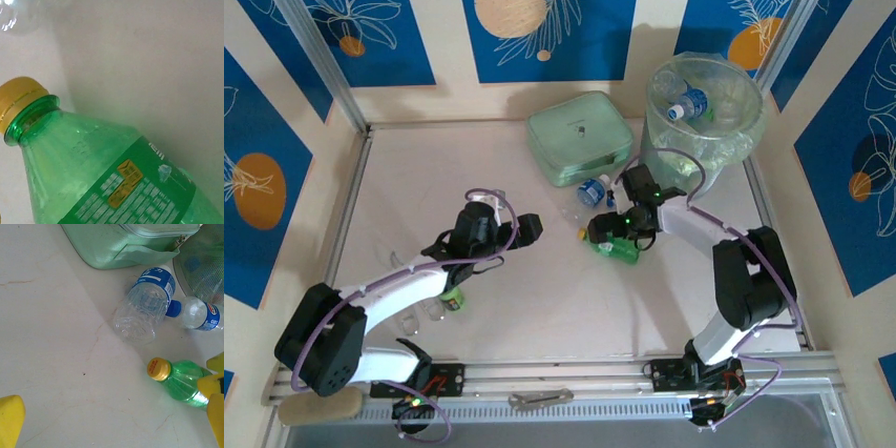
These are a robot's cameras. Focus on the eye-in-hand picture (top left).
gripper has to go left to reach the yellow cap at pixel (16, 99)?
Yep
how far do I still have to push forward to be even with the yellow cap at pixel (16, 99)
About 32 millimetres
